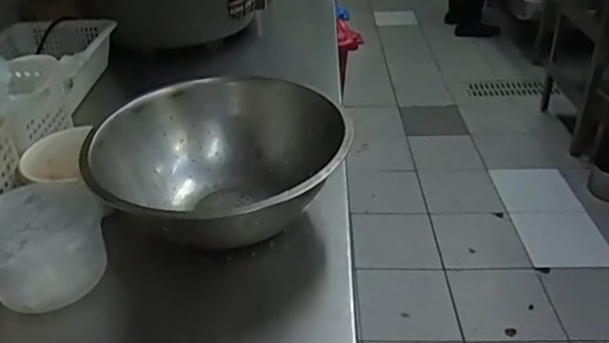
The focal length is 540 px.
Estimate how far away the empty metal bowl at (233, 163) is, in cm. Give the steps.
Opposite edges: (80, 153), (348, 153)
True size ≈ 35.1 cm
Size in pixels = 348 − 80 = 268 px
Distance = focal length × true size ÷ size in pixels = 540 × 35.1 ÷ 268 = 70.7 cm
